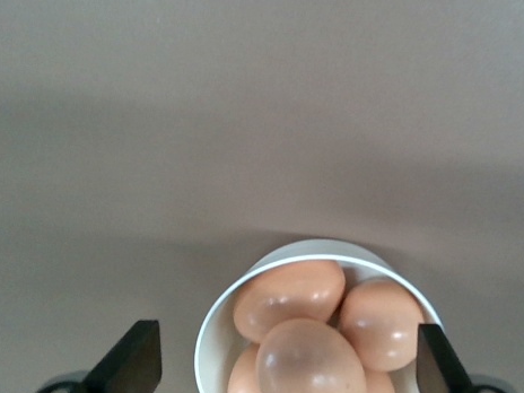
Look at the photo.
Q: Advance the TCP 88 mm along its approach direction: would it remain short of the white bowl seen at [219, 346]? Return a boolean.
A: False
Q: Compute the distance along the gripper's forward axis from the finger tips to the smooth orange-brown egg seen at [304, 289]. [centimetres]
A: 4.4
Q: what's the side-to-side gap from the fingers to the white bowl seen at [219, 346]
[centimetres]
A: left 4.1
